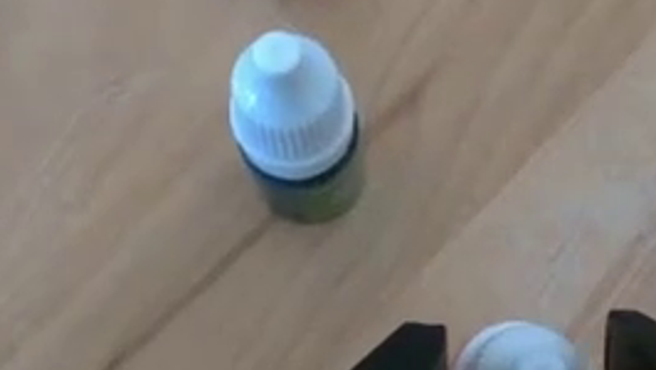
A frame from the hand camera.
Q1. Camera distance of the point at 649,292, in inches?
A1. about 5.3 inches

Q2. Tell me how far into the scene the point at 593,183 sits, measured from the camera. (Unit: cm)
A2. about 14.2 centimeters

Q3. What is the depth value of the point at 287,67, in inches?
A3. about 4.1 inches

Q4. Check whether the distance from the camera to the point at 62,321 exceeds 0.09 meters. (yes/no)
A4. yes

